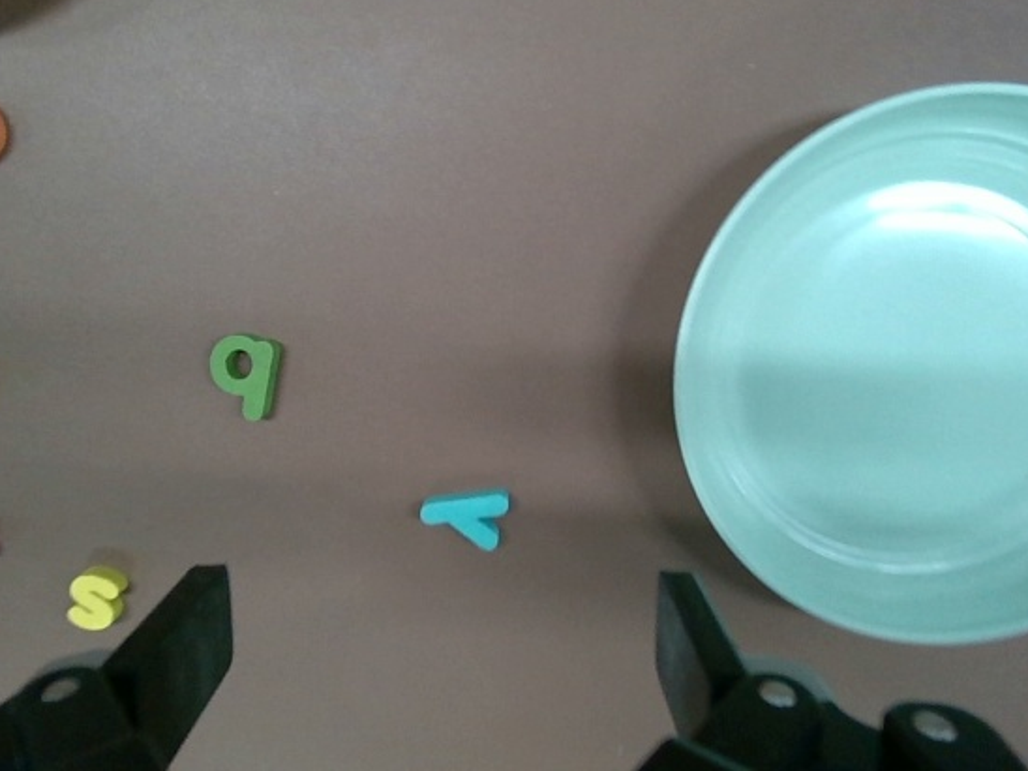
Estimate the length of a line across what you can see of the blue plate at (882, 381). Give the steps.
Physical size ≈ 19.3 cm
Edge pixels: (884, 102), (884, 636)
Apparent size = 636 - 102 = 534 px
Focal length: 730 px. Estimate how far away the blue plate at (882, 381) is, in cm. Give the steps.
Distance = focal length * physical size / apparent size = 730 * 19.3 / 534 = 26.4 cm
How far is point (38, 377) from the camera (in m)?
0.293
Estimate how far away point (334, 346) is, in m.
0.286
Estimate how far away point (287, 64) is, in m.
0.272
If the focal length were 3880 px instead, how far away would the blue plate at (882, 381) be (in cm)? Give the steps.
Distance = focal length * physical size / apparent size = 3880 * 19.3 / 534 = 140.2 cm
